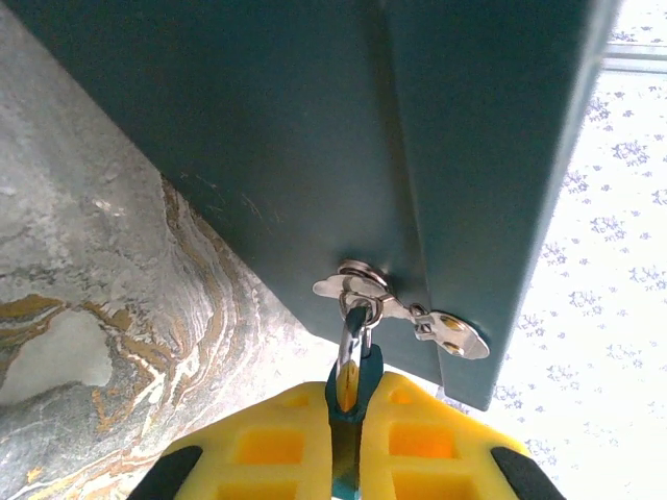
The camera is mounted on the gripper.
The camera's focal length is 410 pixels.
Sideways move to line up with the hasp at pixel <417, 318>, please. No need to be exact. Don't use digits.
Fifteen millimetres right
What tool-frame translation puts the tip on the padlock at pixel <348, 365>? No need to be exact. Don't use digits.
One millimetre right / fifteen millimetres up / four millimetres back
